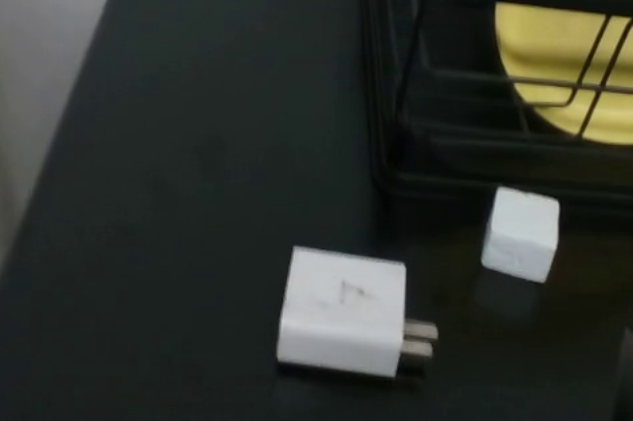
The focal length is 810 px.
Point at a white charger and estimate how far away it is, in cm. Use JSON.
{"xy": [342, 322], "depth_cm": 35.4}
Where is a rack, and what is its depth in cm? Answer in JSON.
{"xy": [452, 133], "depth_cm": 47.3}
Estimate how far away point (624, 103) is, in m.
0.510
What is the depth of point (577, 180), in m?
0.475
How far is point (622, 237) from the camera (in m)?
0.463
